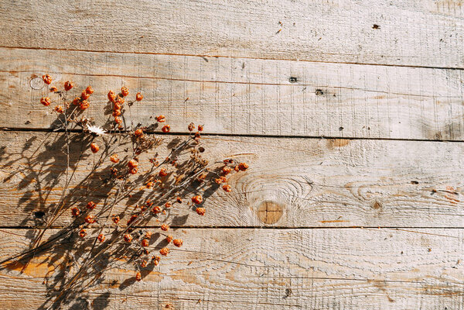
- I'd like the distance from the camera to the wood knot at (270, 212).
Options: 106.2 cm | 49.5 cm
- 49.5 cm
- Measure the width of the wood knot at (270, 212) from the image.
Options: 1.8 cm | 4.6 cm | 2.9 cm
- 2.9 cm
